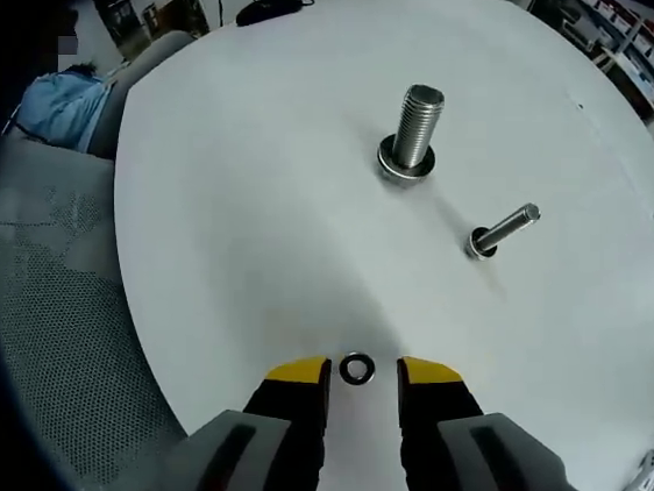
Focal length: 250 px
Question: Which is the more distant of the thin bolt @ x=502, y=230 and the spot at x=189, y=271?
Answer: spot at x=189, y=271

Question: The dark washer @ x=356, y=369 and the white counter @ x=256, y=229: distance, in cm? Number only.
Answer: 10.4

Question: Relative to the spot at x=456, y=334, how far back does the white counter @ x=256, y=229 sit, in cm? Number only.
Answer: 3.1

